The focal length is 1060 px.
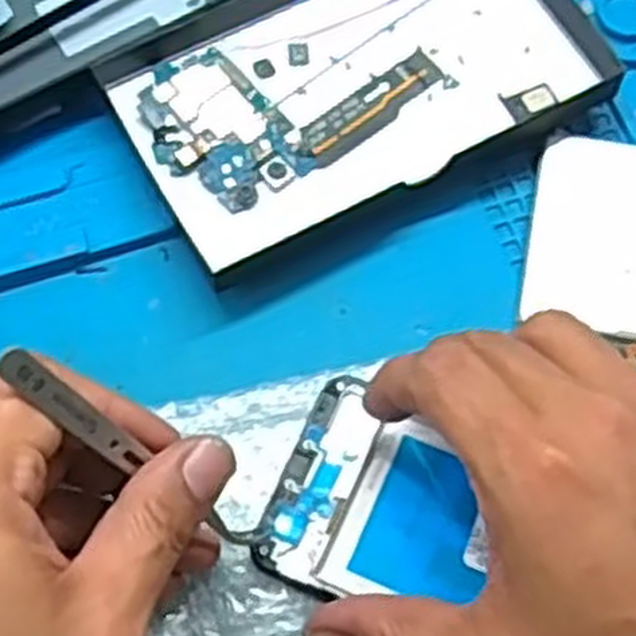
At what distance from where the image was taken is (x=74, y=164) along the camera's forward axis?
0.411 metres

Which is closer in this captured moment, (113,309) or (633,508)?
(633,508)

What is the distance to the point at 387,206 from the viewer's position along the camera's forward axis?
0.414 meters

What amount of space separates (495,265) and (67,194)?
0.164 metres

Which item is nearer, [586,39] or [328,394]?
[328,394]

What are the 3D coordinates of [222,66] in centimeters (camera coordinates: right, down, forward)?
(-3.7, -9.8, 41.9)

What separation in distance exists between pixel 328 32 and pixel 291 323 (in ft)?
0.406

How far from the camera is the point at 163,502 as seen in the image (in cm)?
29.0

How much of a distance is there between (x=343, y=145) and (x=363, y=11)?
0.066 metres

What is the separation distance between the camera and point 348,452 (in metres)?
0.355

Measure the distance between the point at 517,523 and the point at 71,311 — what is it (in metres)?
0.196

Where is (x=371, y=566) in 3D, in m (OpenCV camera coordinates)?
(0.018, 0.082, 0.346)

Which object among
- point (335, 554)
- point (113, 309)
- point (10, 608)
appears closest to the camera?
point (10, 608)

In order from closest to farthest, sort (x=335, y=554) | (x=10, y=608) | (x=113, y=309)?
(x=10, y=608)
(x=335, y=554)
(x=113, y=309)

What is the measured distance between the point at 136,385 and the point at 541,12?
8.65 inches

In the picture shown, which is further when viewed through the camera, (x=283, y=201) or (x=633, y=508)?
(x=283, y=201)

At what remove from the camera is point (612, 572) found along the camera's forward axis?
0.260 metres

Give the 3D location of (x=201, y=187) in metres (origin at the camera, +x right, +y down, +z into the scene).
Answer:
(-0.044, -0.048, 0.399)

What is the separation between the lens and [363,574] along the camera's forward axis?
34.4 cm

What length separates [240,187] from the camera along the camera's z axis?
1.310ft

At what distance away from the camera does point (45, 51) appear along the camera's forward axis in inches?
16.55

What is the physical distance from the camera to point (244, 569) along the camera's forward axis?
348mm

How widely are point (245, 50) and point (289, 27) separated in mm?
21
